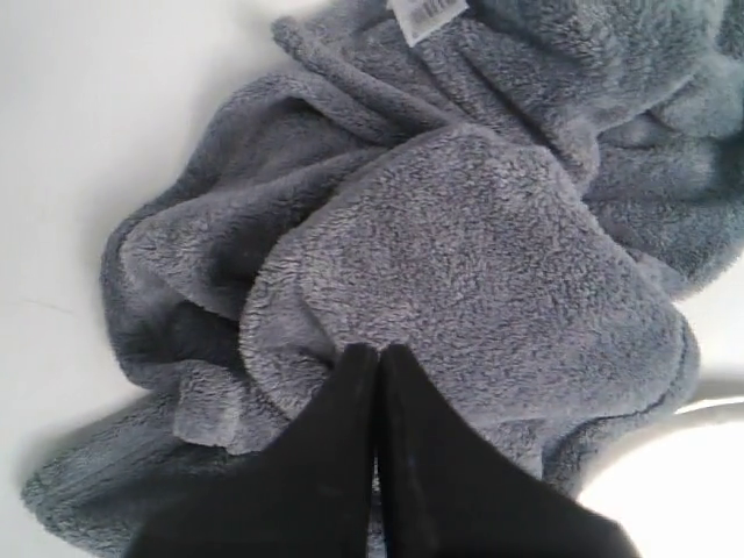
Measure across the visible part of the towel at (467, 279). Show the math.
Real span ~ 28.9 cm
Endpoints: (100, 279), (712, 279)
Span in the image = 712 - 100 = 612 px
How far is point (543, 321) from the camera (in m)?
0.21
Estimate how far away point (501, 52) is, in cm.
24.7
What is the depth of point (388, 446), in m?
0.09
